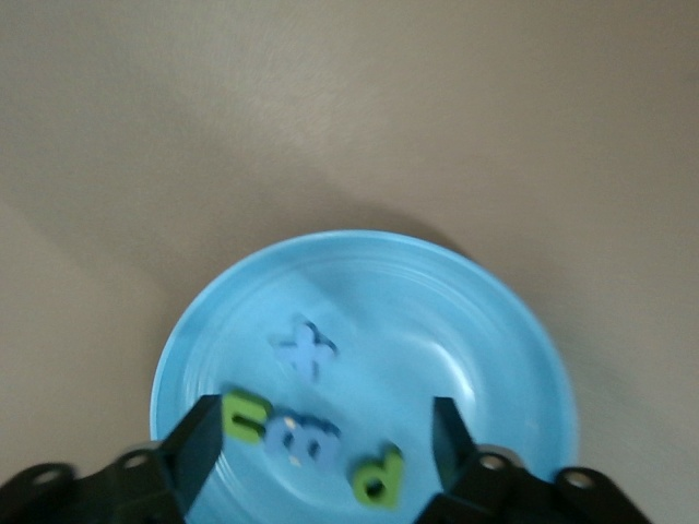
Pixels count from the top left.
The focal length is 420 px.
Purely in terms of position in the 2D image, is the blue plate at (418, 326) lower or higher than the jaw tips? Higher
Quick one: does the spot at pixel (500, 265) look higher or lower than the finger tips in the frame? Higher
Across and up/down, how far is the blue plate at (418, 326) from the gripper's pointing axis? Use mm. Right by 43 millimetres, up by 28 millimetres
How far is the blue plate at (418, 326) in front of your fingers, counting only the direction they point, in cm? Approximately 4.8 centimetres
